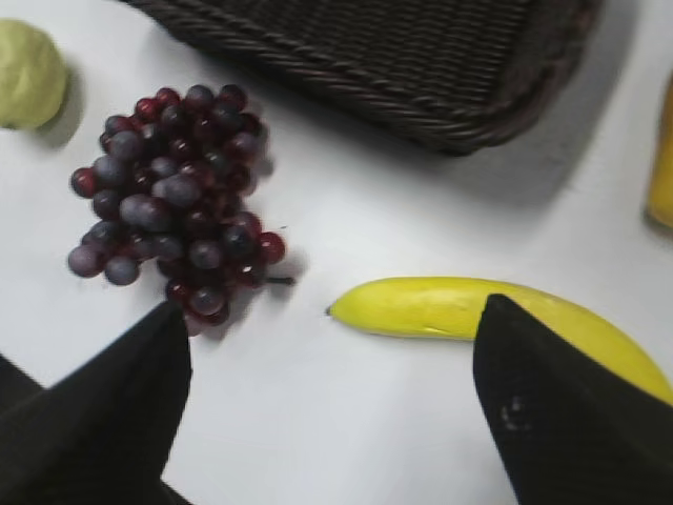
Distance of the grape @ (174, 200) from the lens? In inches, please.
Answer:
It's roughly 10.4 inches from the lens.
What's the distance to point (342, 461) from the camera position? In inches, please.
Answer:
Somewhere near 11.3 inches.
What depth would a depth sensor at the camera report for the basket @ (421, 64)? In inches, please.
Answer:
I'd estimate 12.2 inches.
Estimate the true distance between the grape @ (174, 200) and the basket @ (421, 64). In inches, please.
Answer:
My estimate is 6.5 inches.
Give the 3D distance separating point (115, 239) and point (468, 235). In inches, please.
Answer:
Around 7.7 inches, point to point.
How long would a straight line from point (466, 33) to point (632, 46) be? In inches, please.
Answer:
~3.7 inches
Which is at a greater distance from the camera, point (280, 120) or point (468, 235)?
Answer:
The farther one is point (280, 120).
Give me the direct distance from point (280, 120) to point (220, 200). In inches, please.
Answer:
roughly 3.1 inches
